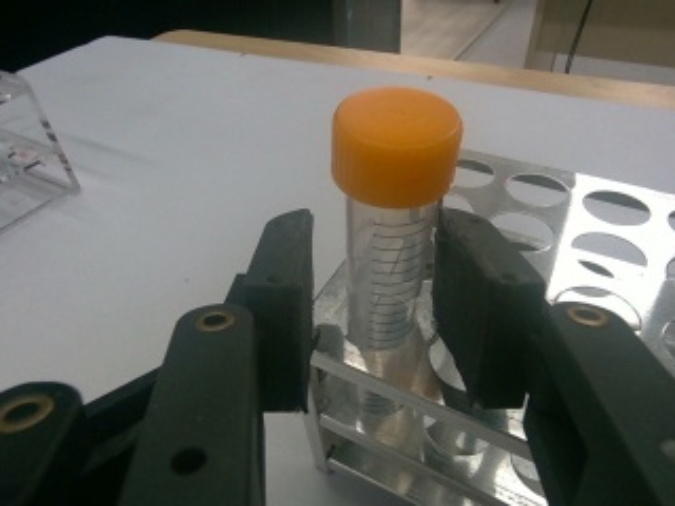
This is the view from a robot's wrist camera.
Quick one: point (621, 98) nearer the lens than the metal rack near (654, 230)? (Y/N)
N
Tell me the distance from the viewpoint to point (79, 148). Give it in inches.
Depth: 13.4 in.
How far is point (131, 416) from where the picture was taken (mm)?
It's about 68 mm away.
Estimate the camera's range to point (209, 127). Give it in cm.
I'd say 35.4 cm.
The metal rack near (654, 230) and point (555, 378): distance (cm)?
Straight line: 8.9 cm.
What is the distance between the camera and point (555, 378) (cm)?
Close to 6.4 cm.
